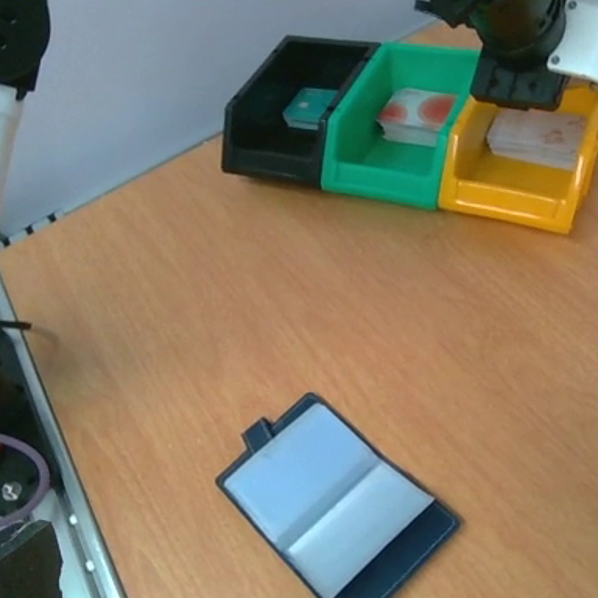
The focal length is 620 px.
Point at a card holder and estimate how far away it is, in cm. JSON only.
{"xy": [344, 517], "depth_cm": 42.1}
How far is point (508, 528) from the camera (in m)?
0.41
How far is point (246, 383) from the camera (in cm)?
51.8
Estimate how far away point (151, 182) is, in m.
0.71
